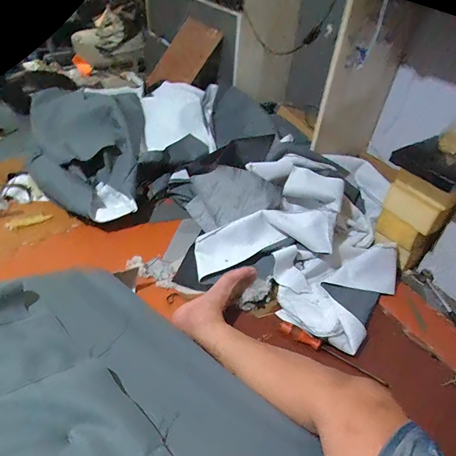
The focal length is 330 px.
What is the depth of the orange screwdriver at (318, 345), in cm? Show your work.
Edge pixels: (280, 325), (387, 383)
Physical size across the view ≈ 28.4 cm
Size in the image = sqrt((387 - 280)^2 + (383 - 325)^2) = 122 px
Distance = focal length * physical size / size in the image = 330 * 28.4 / 122 = 76.8 cm
